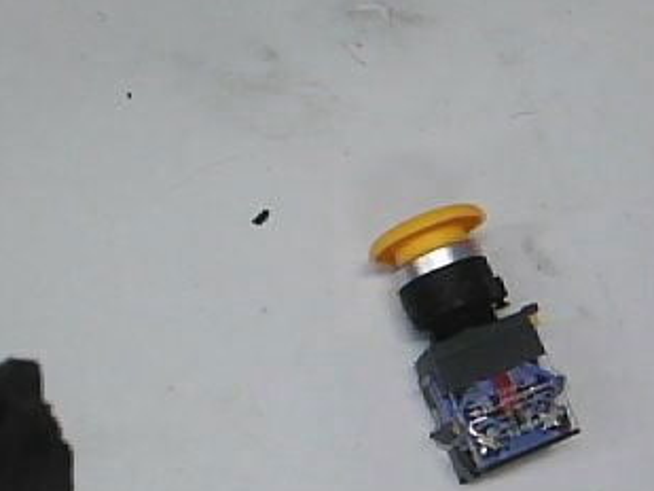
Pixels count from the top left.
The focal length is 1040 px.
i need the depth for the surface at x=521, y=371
29.0 cm.
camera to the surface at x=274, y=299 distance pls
32.4 cm.
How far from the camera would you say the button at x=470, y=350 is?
29.1 cm.
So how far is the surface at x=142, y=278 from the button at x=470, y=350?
10.3 cm.
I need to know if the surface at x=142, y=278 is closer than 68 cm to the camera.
Yes.
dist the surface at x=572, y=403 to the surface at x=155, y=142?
15.7 cm.
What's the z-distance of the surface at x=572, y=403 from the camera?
31.9 cm.
